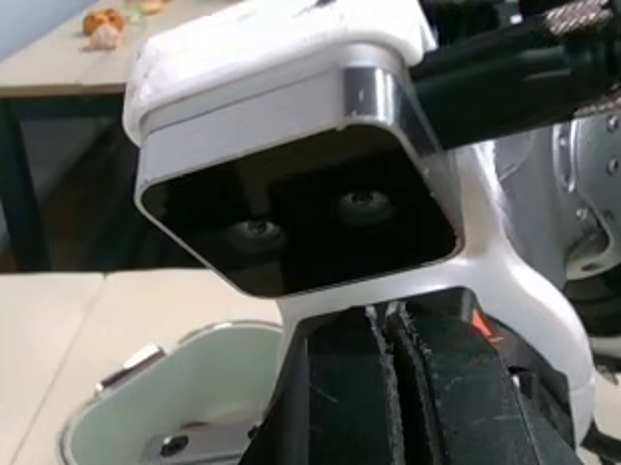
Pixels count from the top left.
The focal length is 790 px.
Let me check the distance from the spot at pixel 214,368 to the spot at pixel 324,98.
A. 20.9cm
B. 37.8cm
B
In this picture, how far from the camera is the spot at pixel 364,44?
A. 4.8cm
B. 10.3cm
B
What distance is the spot at pixel 396,198 from the camera at?
A. 6.2cm
B. 10.9cm
B
How far into the scene is the spot at pixel 214,368, counting from the camera?
A. 46.1cm
B. 24.0cm
C. 12.5cm
D. 88.5cm
A
